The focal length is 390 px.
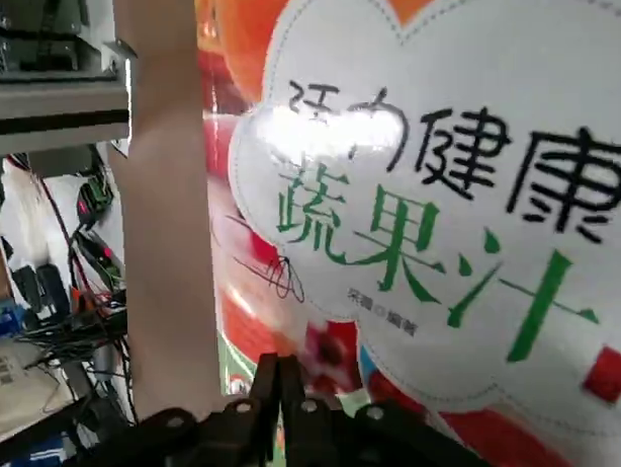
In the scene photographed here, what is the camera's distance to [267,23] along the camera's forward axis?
121mm

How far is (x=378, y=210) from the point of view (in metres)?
0.111

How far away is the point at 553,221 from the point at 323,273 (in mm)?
70

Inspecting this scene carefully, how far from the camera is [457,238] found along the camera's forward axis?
0.098 m

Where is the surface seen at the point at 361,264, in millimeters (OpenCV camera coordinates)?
(16, 10, 120)

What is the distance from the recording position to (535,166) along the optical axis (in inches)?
3.23

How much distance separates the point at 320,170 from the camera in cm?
12.2

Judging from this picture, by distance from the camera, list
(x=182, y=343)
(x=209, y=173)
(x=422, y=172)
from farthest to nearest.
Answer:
(x=182, y=343)
(x=209, y=173)
(x=422, y=172)

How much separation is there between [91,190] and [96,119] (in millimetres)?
159

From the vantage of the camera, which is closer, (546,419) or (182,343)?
(546,419)

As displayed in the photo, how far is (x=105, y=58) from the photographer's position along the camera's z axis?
0.281 metres

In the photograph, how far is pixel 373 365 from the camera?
126mm

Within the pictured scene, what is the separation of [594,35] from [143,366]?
0.510 meters

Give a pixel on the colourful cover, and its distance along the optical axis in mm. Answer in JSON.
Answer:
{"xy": [437, 190], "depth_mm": 98}

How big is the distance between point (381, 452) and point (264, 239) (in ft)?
0.267

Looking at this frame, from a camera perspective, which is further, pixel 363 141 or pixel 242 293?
pixel 242 293

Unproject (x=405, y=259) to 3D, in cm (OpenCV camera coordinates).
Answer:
(2.6, 0.7, 11.0)

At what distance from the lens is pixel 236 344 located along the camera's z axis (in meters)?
0.179
